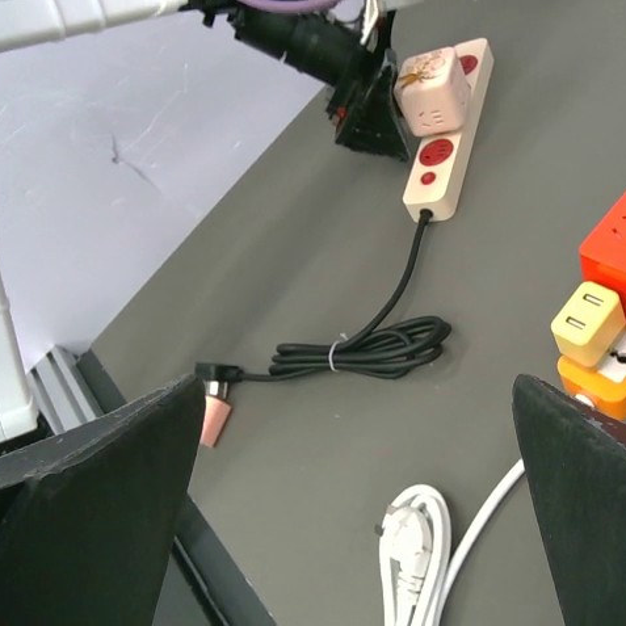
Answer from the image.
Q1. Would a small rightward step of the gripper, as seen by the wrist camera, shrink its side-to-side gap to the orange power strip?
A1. Yes

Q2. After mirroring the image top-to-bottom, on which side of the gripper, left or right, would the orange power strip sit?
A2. Right

